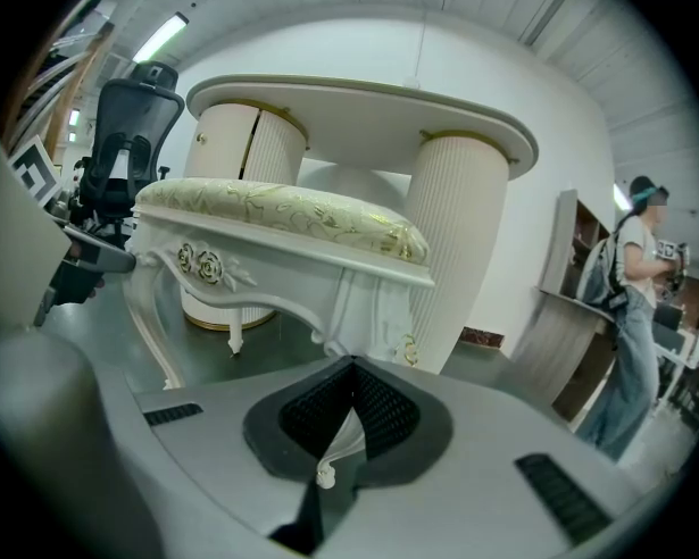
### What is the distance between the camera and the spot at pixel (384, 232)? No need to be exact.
4 inches.

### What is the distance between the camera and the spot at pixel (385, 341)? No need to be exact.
4 inches.

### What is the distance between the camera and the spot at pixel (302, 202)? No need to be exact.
4 inches.

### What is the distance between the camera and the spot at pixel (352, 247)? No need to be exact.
4 inches.

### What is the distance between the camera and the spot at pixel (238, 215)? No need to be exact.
4 inches.

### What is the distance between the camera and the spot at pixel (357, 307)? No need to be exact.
4 inches.

